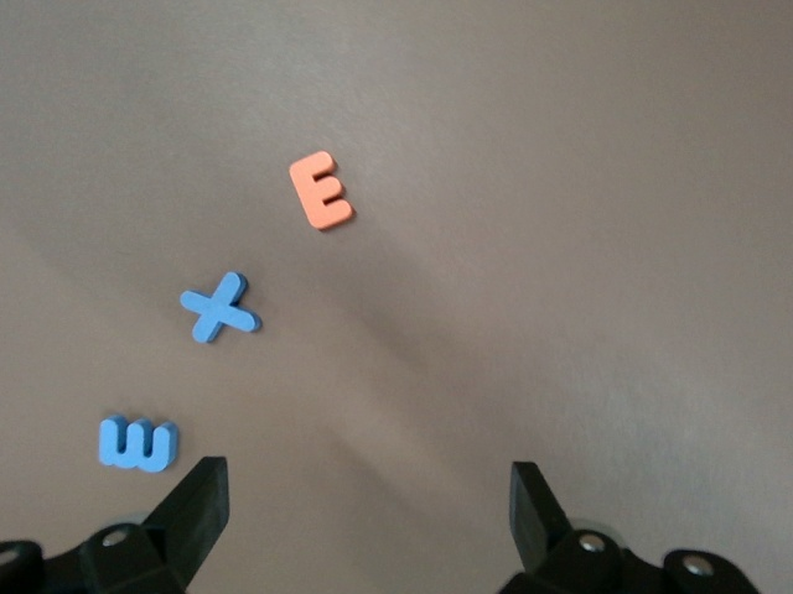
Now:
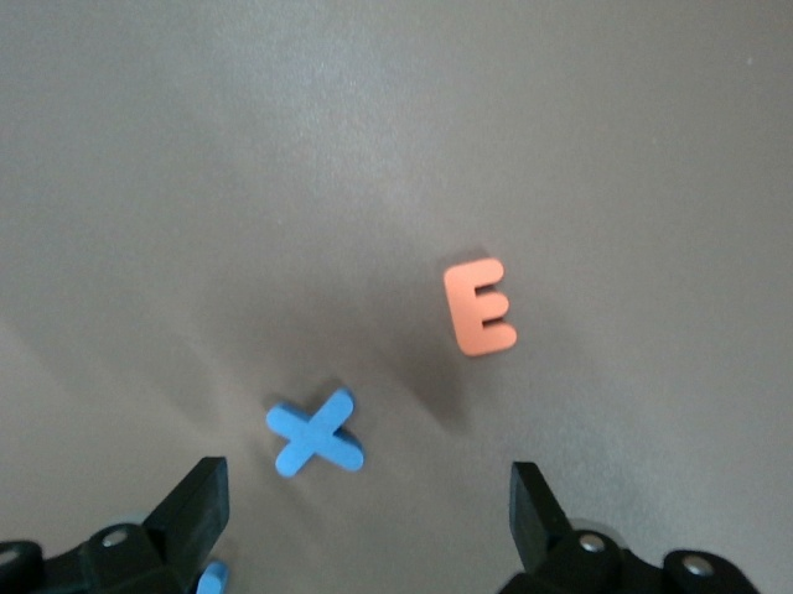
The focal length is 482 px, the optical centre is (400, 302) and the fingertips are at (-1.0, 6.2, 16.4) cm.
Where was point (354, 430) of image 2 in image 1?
[244, 299]
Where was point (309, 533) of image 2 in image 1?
[228, 388]
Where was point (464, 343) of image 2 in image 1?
[312, 218]
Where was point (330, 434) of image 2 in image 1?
[227, 305]
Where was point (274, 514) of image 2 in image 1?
[200, 374]
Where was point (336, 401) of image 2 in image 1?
[228, 279]
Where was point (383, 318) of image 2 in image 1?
[253, 210]
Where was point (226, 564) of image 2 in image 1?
[174, 423]
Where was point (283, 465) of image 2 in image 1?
[197, 334]
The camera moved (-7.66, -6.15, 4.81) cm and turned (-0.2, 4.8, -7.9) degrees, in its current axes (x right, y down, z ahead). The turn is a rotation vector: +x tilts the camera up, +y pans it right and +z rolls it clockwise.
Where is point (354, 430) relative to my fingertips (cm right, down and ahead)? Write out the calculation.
In image 1: (244, 299)
Lens distortion: small
Corrected for the turn = (244, 299) rotated by (0.2, -4.8, 7.9) degrees = (200, 272)
Shift in y = 272 - 430 = -158 px
Pixels from centre = 272 - 302 = -30 px
Depth = (focal length * move down - pixels from centre * move ahead) / shift = (482 * (-6.15) - (-30) * 4.81) / (-158) = (-2964.3 - (-144.3)) / (-158) = -2820 / (-158) = 17.8 cm
Right of the camera = (x - centre x) * depth / focal length = (354 - 400) * 17.8 / 482 = -1.7 cm
Down from the camera = (y - centre y) * depth / focal length = (430 - 302) * 17.8 / 482 = 4.7 cm
Offset = (right, down, depth) - fingertips = (-1.7, 4.7, 17.8) - (-1.0, 6.2, 16.4) = (-0.7, -1.5, 1.4) cm
Would closing now pinch that exact spot? maybe
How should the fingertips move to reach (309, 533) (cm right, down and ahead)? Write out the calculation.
In image 1: (228, 388)
Lens distortion: small
Corrected for the turn = (228, 388) rotated by (0.2, -4.8, 7.9) degrees = (171, 361)
Shift in y = 361 - 533 = -172 px
Pixels from centre = 361 - 302 = 59 px
Depth = (focal length * move down - pixels from centre * move ahead) / shift = (482 * (-6.15) - 59 * 4.81) / (-172) = (-2964.3 - 283.79) / (-172) = -3248.09 / (-172) = 18.9 cm
Right of the camera = (x - centre x) * depth / focal length = (309 - 400) * 18.9 / 482 = -3.6 cm
Down from the camera = (y - centre y) * depth / focal length = (533 - 302) * 18.9 / 482 = 9.1 cm
Offset = (right, down, depth) - fingertips = (-3.6, 9.1, 18.9) - (-1.0, 6.2, 16.4) = (-2.6, 2.9, 2.5) cm
Would closing now pinch that exact spot? no
